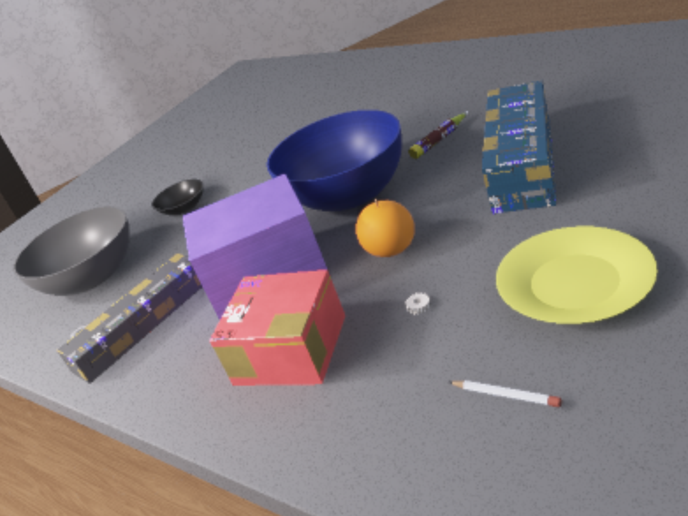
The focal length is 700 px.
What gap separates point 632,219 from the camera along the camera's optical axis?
0.76 m

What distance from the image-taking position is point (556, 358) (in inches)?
25.23

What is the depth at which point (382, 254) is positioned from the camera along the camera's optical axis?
32.14 inches

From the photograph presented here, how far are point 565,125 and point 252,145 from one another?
0.54 metres

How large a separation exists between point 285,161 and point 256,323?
365 millimetres

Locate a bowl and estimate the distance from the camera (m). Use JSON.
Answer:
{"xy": [178, 196], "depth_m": 1.135}

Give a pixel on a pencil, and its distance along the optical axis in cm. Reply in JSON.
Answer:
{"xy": [509, 393], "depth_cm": 61.6}

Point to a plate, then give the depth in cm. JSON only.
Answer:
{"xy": [576, 275], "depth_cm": 71.2}

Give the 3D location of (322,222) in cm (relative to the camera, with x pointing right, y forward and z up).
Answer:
(-2.9, 94.8, 4.9)

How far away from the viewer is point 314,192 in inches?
34.93

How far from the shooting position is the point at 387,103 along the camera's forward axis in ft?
3.96

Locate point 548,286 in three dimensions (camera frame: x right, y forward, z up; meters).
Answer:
(0.203, 0.712, -0.027)

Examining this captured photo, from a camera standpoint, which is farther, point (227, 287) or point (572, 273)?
point (227, 287)

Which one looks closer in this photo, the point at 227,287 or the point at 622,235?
the point at 622,235

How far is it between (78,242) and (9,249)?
21.5 cm

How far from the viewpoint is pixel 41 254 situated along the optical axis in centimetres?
103.3

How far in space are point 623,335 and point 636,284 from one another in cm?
5.7

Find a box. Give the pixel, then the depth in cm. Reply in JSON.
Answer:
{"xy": [280, 330], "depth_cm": 68.0}

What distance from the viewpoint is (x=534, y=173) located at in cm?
80.1

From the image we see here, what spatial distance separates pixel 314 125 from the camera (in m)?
1.02
